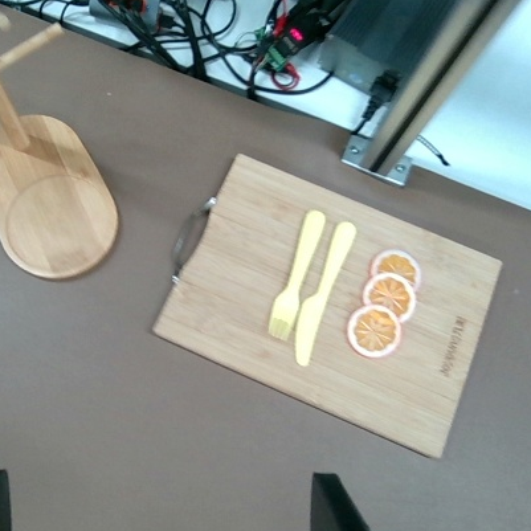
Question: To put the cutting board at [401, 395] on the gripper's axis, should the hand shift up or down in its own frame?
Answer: down

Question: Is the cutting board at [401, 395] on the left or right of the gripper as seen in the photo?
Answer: right

